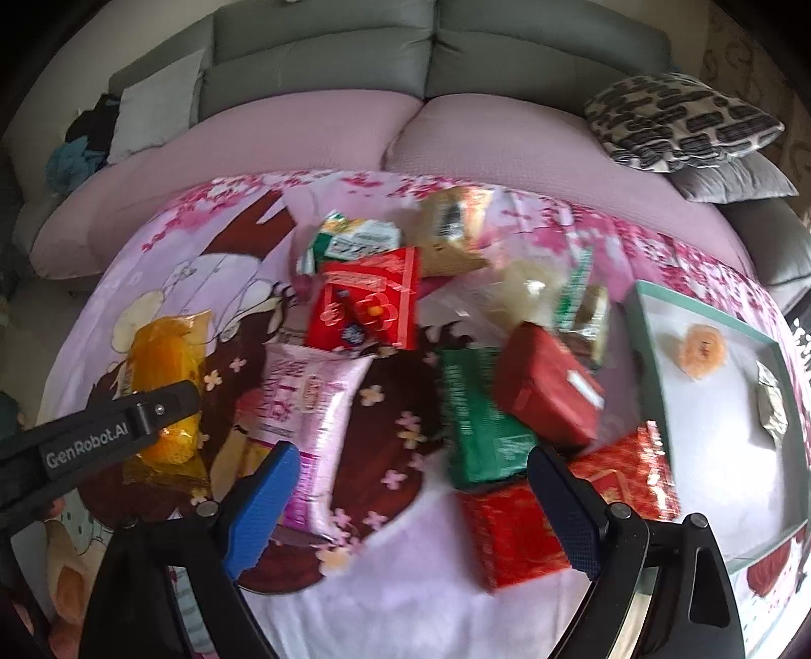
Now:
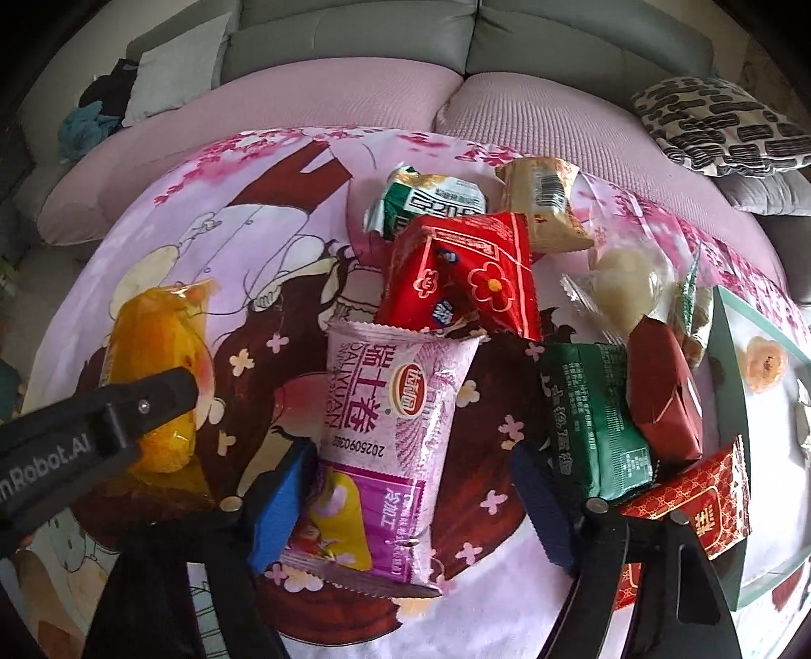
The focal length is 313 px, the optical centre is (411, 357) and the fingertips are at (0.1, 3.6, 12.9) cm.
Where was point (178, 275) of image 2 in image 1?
[165, 314]
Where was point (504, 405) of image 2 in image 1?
[403, 403]
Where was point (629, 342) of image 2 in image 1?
[508, 344]
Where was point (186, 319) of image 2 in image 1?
[190, 342]
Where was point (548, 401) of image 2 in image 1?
[438, 398]
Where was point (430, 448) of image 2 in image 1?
[323, 433]
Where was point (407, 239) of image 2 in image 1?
[318, 281]
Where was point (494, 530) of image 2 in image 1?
[394, 502]
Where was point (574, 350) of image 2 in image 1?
[452, 354]
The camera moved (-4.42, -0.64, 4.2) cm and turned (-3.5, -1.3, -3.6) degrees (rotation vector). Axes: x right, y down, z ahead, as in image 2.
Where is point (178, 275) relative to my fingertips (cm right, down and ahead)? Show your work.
In image 1: (165, 314)
Lens distortion: too large to triangulate
Depth: about 15.3 cm
Right of the camera: about -14.8 cm
Down from the camera: about -5.2 cm
Offset = (right, down, depth) - fingertips = (-14.8, -5.2, 15.3) - (0.1, 3.6, 12.9) = (-14.9, -8.8, 2.4) cm
Would closing now pinch that exact spot? no
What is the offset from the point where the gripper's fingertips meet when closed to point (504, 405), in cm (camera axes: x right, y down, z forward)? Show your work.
In image 1: (403, 403)
Lens distortion: small
With the camera's turn undone = (403, 403) rotated by (3.5, 1.3, 3.6) degrees = (408, 383)
Disparity in x = 408 - 504 = -96 px
Pixels from centre = 408 - 411 = -3 px
Depth = (focal length * move right - pixels from centre * move ahead) / disparity = (313 * (-4.42) - (-3) * 4.2) / (-96) = (-1383.46 - (-12.6)) / (-96) = -1370.86 / (-96) = 14.3 cm
Right of the camera: about 4.4 cm
Down from the camera: about 2.3 cm
Offset = (right, down, depth) - fingertips = (4.4, 2.3, 14.3) - (0.1, 3.6, 12.9) = (4.3, -1.3, 1.4) cm
Would closing now pinch that exact spot? no
